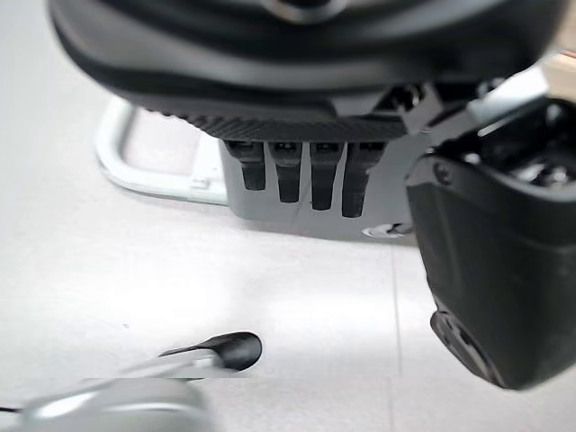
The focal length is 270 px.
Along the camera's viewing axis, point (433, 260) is 8.1 centimetres out.
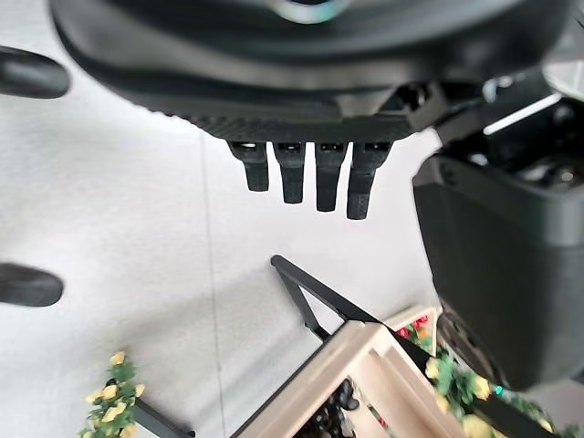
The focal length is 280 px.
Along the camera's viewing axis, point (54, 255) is 47.6 centimetres out.
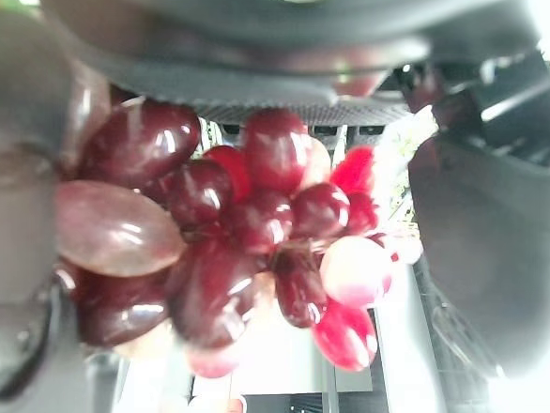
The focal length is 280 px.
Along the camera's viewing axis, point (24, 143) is 6.9 centimetres out.
